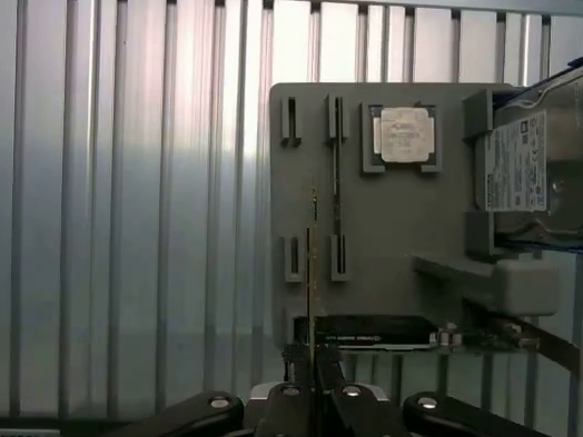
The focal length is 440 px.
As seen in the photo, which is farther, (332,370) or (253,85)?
(253,85)

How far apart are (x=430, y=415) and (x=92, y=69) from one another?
1.177ft

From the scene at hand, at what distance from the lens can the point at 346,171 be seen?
0.355 meters

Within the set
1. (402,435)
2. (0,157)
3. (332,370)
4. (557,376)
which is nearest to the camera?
(402,435)

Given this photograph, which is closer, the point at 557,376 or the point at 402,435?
the point at 402,435

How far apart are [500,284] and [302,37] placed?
0.812 ft

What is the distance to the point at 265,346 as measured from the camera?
0.359 m

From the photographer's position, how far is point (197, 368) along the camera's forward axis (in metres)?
0.354

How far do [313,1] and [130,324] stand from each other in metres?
0.305

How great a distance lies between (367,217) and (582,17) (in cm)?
25.5

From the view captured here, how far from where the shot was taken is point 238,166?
0.358 m

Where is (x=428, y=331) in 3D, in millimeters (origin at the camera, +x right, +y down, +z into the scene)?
(92, 76, 294)

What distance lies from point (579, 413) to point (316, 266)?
0.264m

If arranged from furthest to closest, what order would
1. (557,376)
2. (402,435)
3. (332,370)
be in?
(557,376) > (332,370) > (402,435)

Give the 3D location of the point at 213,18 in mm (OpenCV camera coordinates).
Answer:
(-64, -164, 357)

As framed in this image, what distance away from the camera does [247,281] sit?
1.172 ft

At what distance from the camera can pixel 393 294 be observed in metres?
0.357

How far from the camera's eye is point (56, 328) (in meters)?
0.346

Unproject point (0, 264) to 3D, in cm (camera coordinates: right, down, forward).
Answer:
(-23.4, 3.7, 34.3)

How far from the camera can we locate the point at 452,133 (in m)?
0.362

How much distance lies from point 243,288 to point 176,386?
0.318ft

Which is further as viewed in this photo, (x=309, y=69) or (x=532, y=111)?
(x=309, y=69)

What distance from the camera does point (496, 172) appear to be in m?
0.323
